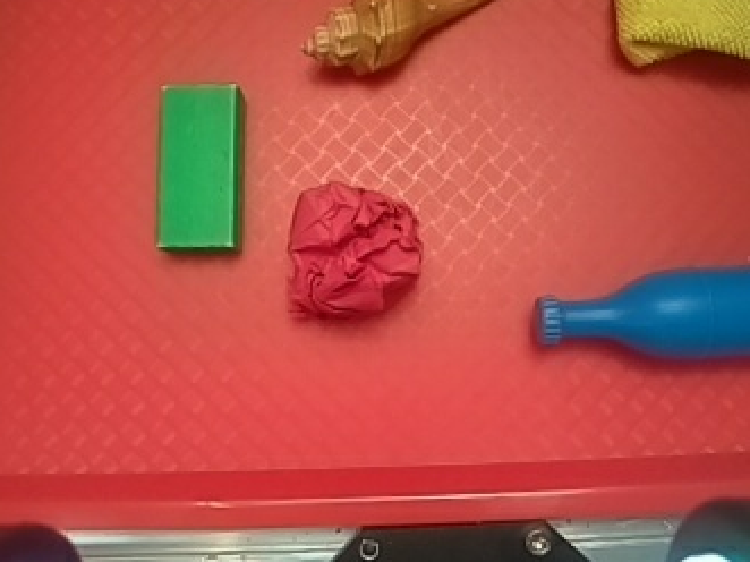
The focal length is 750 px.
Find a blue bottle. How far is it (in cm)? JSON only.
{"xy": [710, 311], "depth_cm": 26.2}
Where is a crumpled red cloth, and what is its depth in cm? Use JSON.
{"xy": [354, 250], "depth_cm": 27.3}
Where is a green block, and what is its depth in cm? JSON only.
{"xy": [200, 166], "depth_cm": 28.4}
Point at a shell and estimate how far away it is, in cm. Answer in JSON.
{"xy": [393, 21], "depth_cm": 28.2}
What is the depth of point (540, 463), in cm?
28.2
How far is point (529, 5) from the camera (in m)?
0.297
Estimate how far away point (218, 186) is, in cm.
28.3
